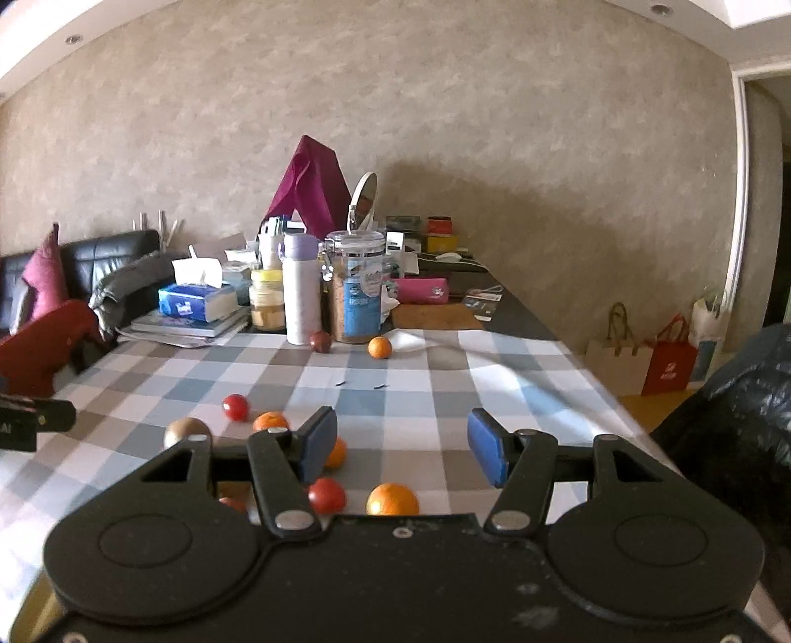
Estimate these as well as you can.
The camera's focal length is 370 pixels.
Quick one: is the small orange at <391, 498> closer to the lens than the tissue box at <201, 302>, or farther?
closer
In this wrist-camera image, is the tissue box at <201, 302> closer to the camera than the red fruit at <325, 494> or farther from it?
farther
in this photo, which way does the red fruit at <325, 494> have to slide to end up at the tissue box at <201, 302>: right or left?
left
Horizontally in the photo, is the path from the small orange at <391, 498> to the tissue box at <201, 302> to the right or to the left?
left
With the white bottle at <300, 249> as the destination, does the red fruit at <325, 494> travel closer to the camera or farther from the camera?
farther
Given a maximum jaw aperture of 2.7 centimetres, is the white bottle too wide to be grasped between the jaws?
yes
